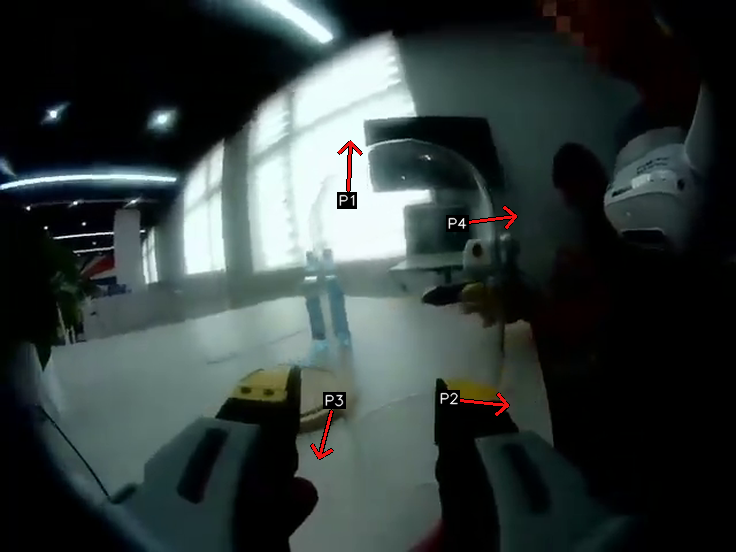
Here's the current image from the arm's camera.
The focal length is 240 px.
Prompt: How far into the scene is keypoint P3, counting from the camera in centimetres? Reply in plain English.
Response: 18.4 centimetres from the camera.

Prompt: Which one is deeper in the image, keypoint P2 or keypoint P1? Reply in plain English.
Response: Keypoint P1, I'd say.

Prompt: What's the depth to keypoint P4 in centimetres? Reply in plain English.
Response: About 105.5 centimetres.

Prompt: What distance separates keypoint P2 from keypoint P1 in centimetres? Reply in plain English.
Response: Just about 171.6 centimetres.

